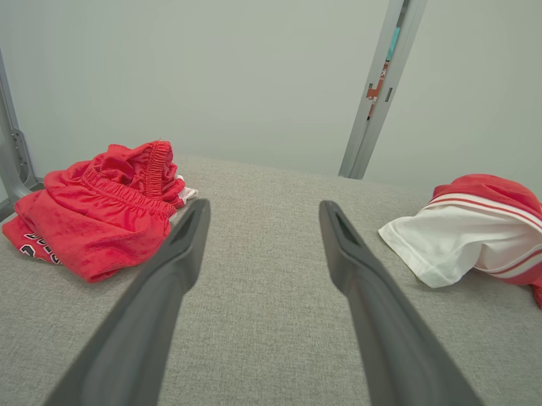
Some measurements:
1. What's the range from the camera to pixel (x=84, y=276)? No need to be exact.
21cm.
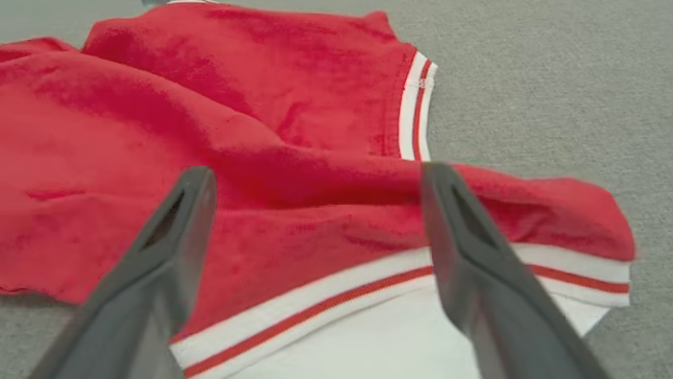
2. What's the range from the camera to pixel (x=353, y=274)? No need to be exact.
19cm.
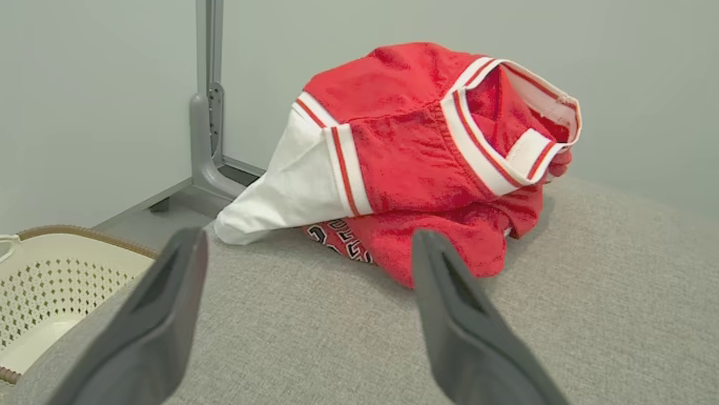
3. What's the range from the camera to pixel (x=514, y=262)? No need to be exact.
37cm.
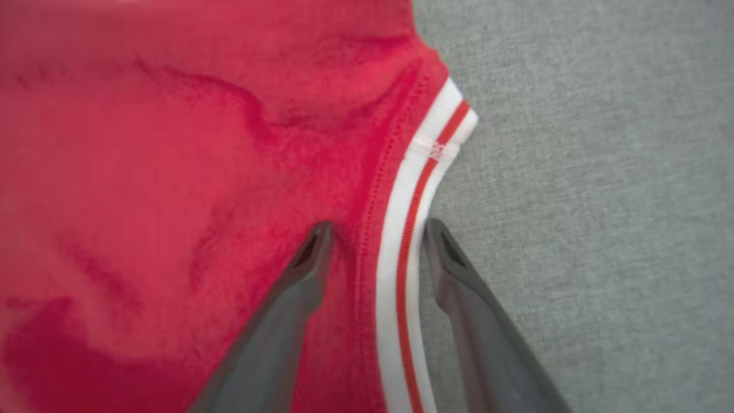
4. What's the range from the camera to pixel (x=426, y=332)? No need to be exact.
10cm.
